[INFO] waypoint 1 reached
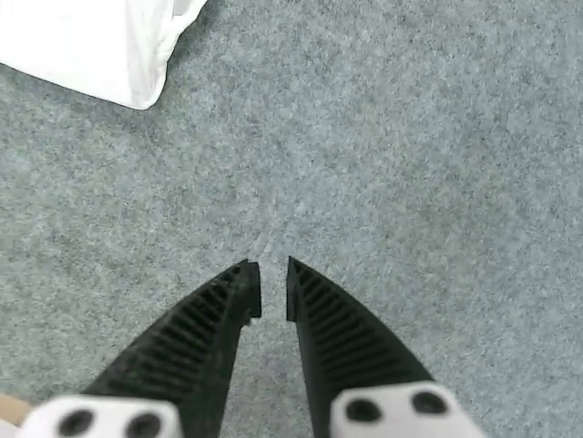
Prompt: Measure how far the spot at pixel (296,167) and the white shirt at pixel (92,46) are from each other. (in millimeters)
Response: Straight line: 139 mm.

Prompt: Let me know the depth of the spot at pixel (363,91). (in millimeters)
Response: That's 274 mm.

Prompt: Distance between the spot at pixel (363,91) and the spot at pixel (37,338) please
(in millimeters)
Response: They're about 264 mm apart.

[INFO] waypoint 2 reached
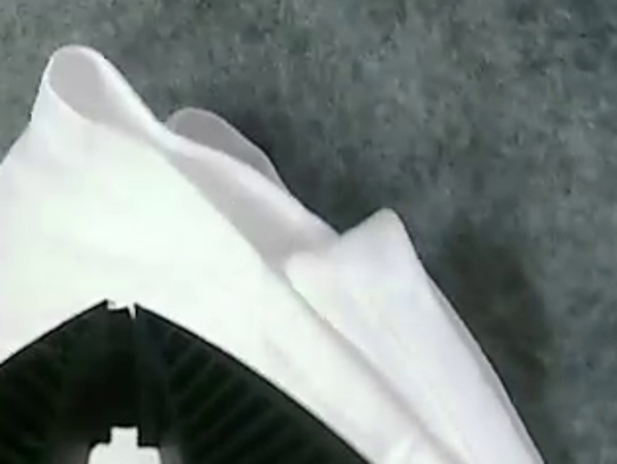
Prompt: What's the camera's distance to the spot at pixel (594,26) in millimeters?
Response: The depth is 202 mm.

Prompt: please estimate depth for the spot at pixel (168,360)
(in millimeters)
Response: Close to 124 mm.

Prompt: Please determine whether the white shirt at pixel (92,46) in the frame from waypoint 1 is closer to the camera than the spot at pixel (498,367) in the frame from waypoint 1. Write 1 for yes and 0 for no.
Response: 1

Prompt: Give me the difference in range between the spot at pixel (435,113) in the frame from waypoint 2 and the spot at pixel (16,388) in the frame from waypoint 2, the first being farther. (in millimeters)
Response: Depth difference is 100 mm.

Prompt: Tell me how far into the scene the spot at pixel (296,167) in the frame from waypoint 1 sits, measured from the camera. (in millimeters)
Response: The spot at pixel (296,167) in the frame from waypoint 1 sits about 276 mm away.

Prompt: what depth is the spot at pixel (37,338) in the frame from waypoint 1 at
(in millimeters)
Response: Close to 265 mm.

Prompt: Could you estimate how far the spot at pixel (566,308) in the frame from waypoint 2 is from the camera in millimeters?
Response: That's 210 mm.

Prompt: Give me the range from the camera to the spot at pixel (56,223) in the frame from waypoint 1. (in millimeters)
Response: The depth is 255 mm.

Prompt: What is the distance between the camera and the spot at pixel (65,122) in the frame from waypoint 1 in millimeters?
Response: I'd say 245 mm.

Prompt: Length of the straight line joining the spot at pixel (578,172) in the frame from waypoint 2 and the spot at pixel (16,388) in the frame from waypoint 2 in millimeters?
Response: roughly 139 mm

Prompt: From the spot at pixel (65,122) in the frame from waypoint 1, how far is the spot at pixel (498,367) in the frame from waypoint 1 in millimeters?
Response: About 367 mm apart.

